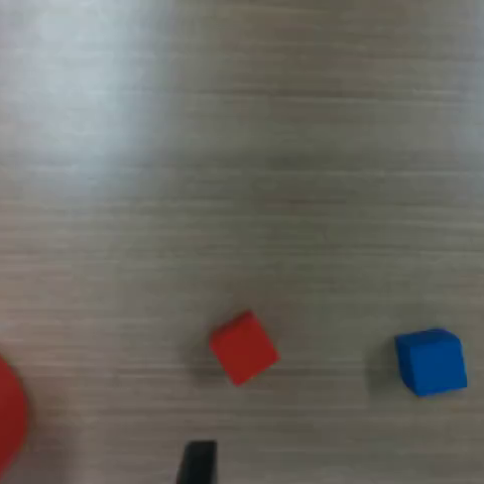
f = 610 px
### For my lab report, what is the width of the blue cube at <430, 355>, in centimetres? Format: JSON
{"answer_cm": 3.3}

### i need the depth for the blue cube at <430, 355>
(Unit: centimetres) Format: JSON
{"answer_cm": 30.3}

